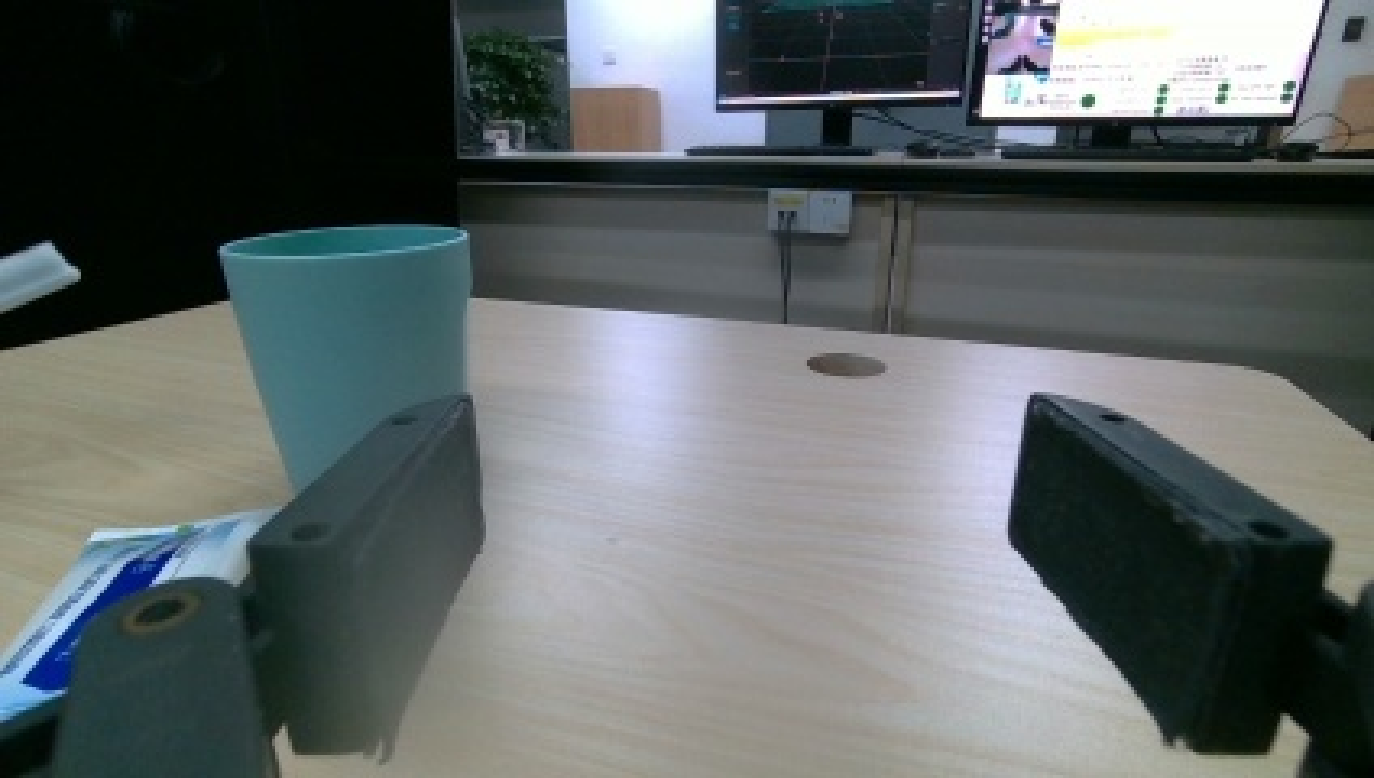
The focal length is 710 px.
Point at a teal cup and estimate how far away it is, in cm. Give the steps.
Pixel: (351, 296)
Edges: (254, 370), (466, 309)
Apparent size = sqrt((466 - 254)^2 + (370 - 309)^2) = 221 px
Real size ≈ 7.5 cm
Depth = focal length * real size / apparent size = 710 * 7.5 / 221 = 24.1 cm
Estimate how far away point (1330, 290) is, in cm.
120.1
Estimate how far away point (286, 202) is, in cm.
113.4
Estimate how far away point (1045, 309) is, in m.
1.366
